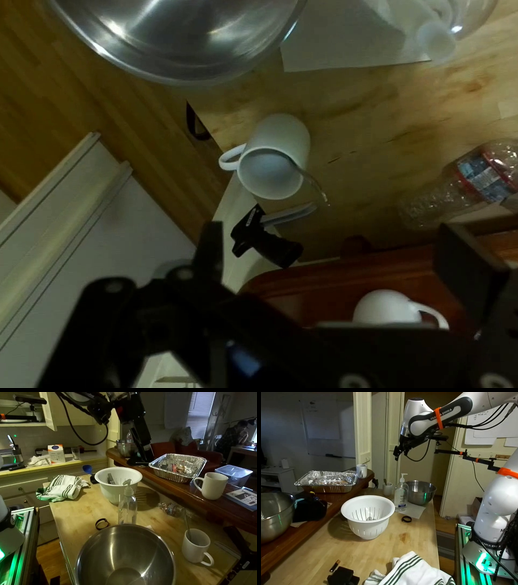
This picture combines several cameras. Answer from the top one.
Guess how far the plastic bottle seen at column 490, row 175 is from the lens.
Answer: 0.467 metres
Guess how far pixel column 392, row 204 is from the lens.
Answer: 0.590 metres
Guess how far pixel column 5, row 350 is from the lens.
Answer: 1.302 metres
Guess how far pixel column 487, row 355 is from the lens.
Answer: 0.076 metres
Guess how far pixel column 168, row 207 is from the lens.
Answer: 2.081 metres
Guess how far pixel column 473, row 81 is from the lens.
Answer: 0.447 metres
